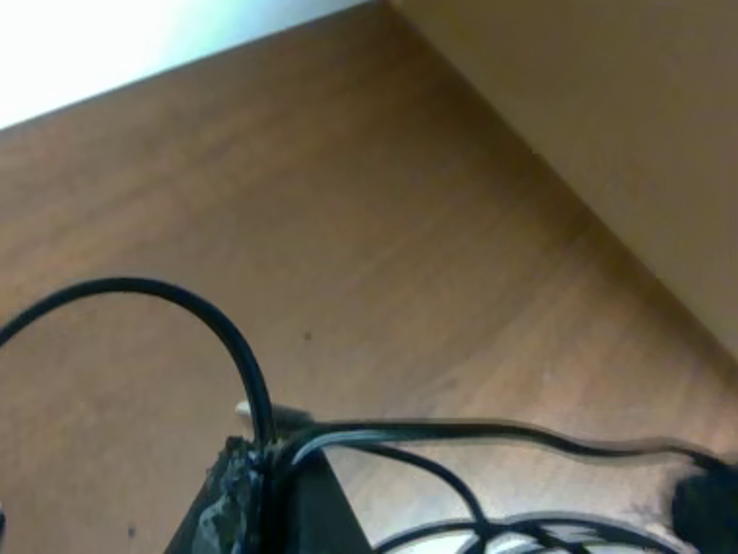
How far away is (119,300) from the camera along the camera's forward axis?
0.485m

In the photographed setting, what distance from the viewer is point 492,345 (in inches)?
26.03

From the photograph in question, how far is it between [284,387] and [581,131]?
524mm

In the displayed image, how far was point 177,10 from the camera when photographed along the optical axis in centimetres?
55.6

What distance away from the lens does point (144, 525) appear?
0.420 metres

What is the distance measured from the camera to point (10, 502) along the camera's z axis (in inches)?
15.14

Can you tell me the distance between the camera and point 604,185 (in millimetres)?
836

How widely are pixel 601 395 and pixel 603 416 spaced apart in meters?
0.024

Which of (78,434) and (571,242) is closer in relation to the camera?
(78,434)

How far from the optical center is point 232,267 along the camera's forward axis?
0.551 meters

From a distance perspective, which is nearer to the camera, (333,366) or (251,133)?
(333,366)

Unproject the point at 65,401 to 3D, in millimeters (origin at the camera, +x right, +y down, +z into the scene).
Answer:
(-218, 90, 430)

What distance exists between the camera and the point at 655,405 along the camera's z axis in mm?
737

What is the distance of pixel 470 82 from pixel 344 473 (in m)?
0.577

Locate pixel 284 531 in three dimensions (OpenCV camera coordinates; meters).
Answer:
(-0.010, 0.030, 0.075)

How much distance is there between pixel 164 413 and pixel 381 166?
1.226ft

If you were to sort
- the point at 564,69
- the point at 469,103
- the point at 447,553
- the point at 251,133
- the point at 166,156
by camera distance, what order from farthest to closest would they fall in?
the point at 469,103 > the point at 564,69 > the point at 251,133 > the point at 166,156 > the point at 447,553

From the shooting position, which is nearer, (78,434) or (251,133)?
(78,434)

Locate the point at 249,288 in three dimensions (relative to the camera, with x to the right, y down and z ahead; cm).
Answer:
(-10.7, 1.0, 55.0)

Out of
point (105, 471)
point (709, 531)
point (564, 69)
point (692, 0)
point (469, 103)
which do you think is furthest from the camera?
point (469, 103)

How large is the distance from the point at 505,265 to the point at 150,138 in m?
0.406

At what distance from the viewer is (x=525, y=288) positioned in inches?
28.56

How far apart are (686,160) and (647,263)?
0.142m
